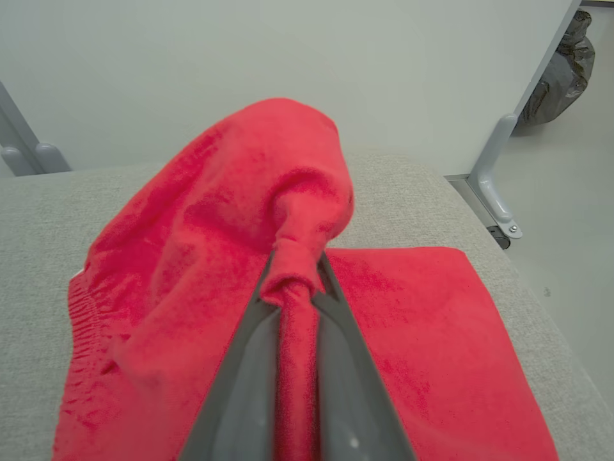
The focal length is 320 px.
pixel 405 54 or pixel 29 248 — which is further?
pixel 405 54

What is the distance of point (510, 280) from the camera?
0.267 m

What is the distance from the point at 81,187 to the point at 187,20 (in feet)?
1.043

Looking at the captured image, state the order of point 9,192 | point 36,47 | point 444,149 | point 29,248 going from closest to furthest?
1. point 29,248
2. point 9,192
3. point 36,47
4. point 444,149

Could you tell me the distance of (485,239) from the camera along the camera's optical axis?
0.302m

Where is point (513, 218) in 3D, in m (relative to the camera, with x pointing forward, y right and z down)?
(0.824, 0.518, -0.029)

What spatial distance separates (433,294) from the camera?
0.226 m

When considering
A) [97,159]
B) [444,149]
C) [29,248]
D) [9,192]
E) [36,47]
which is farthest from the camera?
[444,149]

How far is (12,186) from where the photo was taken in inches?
12.13

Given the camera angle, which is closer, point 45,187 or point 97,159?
point 45,187

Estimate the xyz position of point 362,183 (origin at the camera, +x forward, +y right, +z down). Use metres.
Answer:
(0.340, 0.059, -0.049)

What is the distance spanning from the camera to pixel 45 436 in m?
0.161

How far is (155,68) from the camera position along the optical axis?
1.639 feet

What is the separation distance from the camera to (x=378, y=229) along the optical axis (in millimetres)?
291

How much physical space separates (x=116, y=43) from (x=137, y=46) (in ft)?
0.104

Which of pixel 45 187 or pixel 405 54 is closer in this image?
pixel 45 187

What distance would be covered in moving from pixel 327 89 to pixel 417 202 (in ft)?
1.142

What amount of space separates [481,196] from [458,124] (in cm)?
22.7

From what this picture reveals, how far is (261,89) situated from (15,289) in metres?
0.470

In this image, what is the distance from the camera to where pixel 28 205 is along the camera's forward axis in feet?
0.923

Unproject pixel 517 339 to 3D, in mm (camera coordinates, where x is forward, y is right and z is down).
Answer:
(227, 146, 76)

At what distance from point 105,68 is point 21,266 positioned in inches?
15.79

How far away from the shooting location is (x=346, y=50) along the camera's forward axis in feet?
1.758
